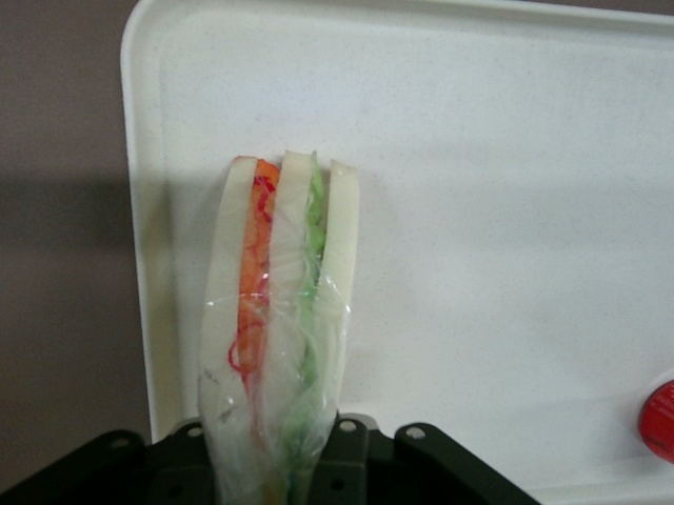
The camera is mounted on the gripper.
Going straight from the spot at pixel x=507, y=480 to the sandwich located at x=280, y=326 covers 0.071 m.
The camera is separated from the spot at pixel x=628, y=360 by 0.226 m.
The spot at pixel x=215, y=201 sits 0.175 m from the camera.
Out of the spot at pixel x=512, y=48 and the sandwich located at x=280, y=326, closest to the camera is the sandwich located at x=280, y=326.
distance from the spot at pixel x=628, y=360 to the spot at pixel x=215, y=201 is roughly 0.234 m
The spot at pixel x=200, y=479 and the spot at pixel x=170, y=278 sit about 0.105 m from each other.
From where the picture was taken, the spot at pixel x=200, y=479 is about 0.092 m away.
